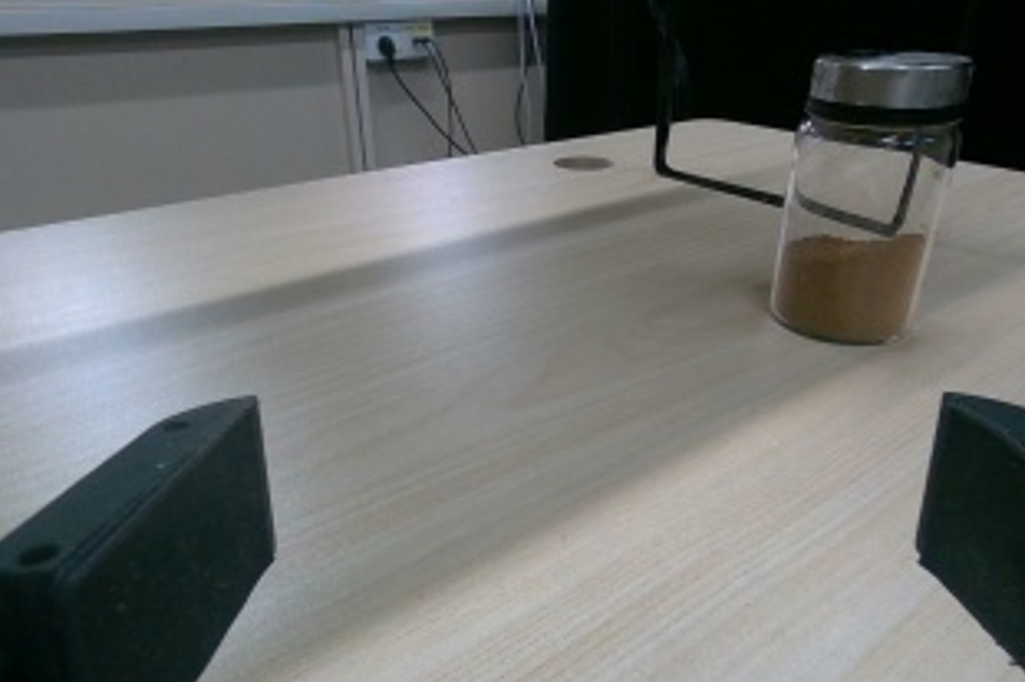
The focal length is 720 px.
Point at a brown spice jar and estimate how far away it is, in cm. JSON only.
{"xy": [845, 278], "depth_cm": 28.3}
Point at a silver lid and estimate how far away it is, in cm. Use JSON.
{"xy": [914, 80], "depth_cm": 24.3}
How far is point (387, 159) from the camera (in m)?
1.746
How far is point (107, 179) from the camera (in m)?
1.432
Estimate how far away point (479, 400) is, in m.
0.257
